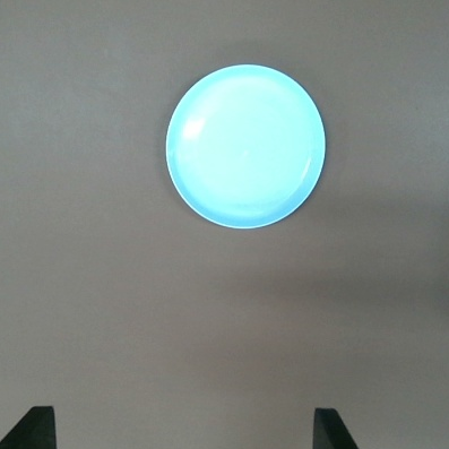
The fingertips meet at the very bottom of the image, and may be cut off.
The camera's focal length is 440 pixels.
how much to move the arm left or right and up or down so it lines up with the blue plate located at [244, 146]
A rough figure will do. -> Correction is 5 centimetres right and 17 centimetres up.
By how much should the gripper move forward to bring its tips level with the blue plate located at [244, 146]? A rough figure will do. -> About 38 centimetres along the axis.
